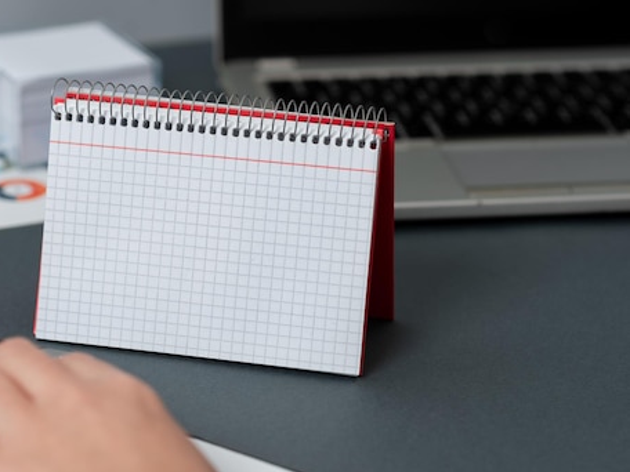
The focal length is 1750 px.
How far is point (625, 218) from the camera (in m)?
0.914
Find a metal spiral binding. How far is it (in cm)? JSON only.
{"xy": [220, 111], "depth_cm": 75.3}
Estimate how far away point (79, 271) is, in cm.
77.0
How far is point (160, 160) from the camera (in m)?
0.759
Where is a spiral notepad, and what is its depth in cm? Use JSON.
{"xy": [217, 227], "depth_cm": 76.1}
